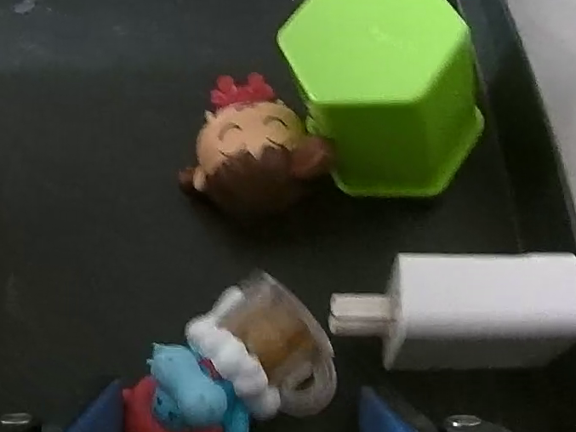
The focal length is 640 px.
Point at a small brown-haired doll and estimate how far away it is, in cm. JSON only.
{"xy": [257, 155], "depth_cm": 16.7}
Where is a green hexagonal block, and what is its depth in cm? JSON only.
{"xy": [375, 48], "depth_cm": 15.2}
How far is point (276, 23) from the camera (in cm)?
22.5
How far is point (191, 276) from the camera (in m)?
0.176
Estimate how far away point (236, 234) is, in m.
0.182
